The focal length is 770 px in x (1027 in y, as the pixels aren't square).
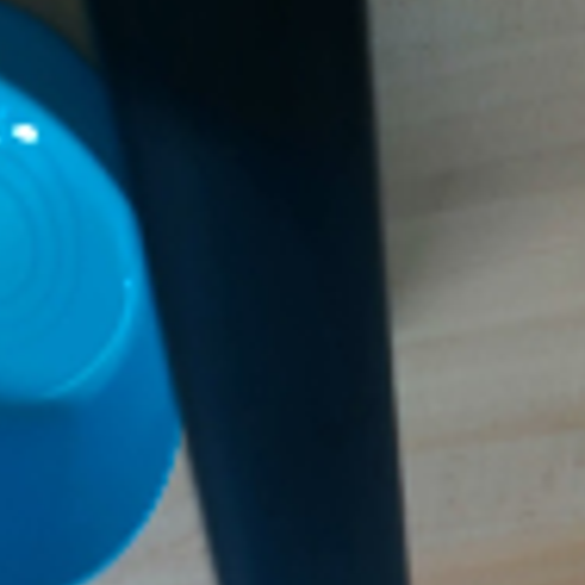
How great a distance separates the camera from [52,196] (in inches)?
8.06

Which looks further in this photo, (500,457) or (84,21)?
(500,457)

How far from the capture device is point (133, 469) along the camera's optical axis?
20.5cm

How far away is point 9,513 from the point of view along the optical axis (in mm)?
218

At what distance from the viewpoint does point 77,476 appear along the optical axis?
21.8 centimetres

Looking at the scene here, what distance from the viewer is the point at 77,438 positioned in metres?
0.223

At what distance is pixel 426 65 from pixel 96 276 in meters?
0.100

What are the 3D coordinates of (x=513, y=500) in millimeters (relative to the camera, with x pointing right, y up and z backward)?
(78, -55, -276)

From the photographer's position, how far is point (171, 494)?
0.260 metres

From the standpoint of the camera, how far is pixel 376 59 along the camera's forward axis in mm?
198

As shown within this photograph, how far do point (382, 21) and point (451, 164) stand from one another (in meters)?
0.038

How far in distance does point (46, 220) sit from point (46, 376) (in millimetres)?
40

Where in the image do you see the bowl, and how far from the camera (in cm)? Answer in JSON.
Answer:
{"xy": [9, 295], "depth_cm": 21.6}

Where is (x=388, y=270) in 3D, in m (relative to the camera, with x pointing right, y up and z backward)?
(0.029, 0.005, -0.228)

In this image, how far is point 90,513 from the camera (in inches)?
8.29

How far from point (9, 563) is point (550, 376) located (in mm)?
170

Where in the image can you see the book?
(258, 295)

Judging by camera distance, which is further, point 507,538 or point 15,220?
point 507,538
